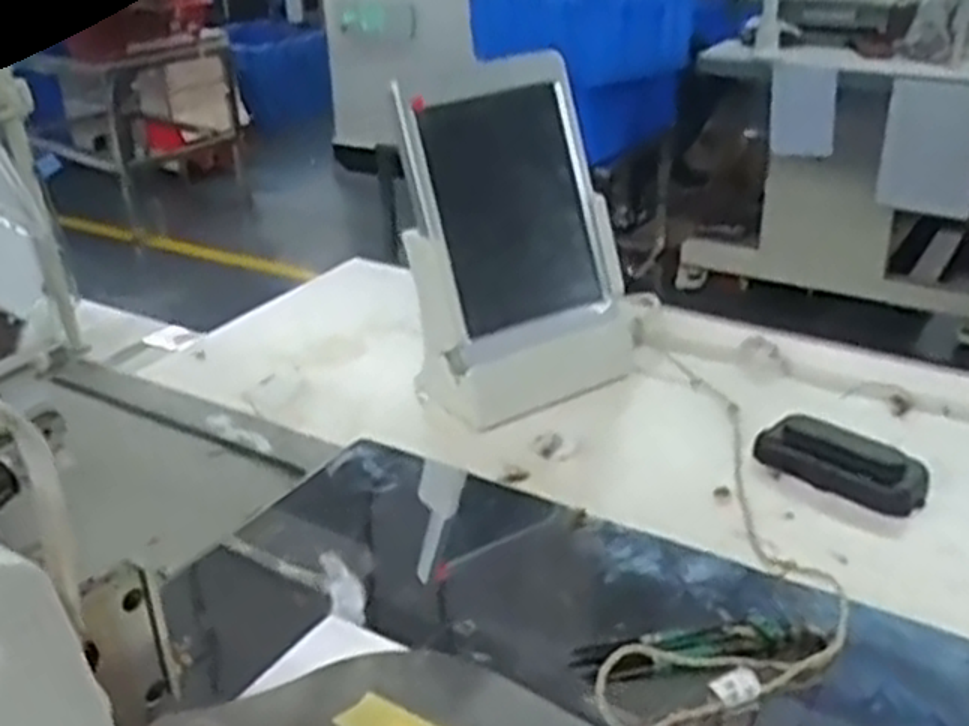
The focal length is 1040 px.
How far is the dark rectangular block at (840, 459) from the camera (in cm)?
68.1
